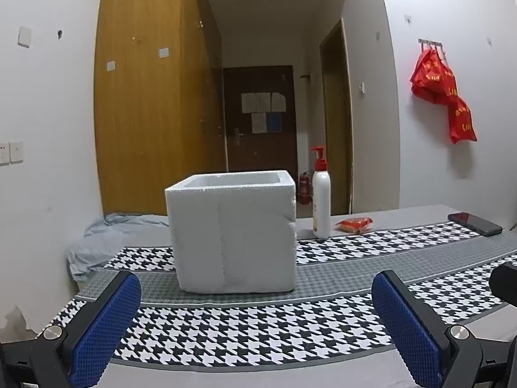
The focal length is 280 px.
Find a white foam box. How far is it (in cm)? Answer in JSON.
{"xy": [234, 222], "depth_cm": 37.8}
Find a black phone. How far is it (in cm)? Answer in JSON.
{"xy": [481, 226], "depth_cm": 51.9}
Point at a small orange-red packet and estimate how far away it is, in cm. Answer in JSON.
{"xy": [357, 224], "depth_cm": 62.0}
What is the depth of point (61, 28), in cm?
105.5
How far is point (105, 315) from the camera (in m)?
0.08
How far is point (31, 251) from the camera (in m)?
0.92
